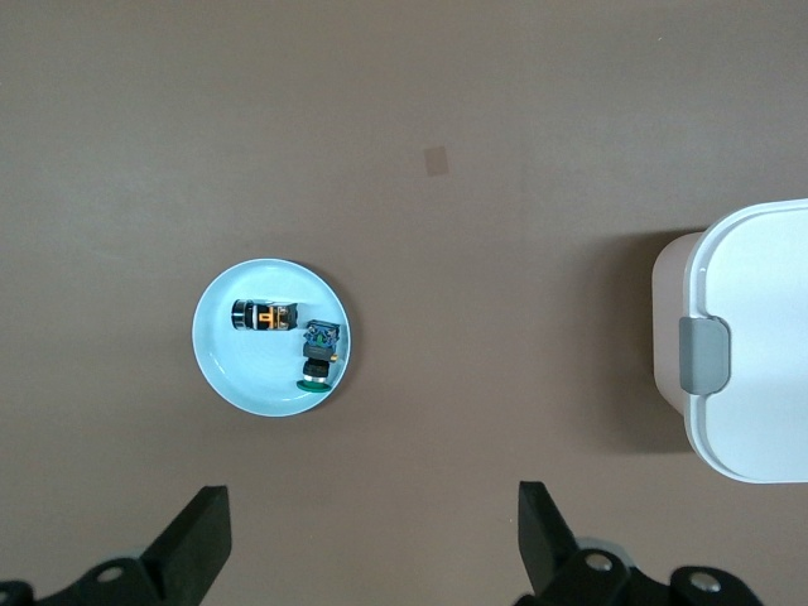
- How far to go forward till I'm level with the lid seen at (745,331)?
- about 23.3 centimetres
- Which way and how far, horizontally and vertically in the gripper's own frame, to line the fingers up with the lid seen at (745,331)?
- 28.4 centimetres to the right, 2.3 centimetres up
